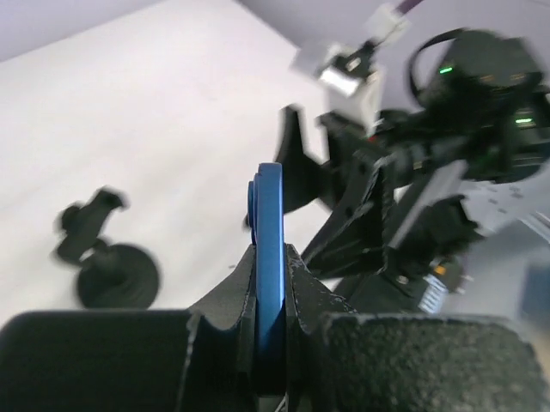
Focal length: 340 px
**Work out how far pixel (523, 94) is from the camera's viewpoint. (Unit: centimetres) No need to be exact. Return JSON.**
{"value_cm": 23}

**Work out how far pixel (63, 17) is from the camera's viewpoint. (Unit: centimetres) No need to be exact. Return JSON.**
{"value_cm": 62}

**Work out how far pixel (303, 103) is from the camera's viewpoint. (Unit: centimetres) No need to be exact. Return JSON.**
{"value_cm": 74}

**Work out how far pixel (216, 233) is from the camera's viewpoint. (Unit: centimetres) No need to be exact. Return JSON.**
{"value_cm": 55}

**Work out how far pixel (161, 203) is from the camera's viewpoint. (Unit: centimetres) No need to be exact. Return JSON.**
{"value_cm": 55}

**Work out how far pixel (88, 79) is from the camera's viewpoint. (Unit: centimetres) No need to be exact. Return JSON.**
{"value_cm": 62}

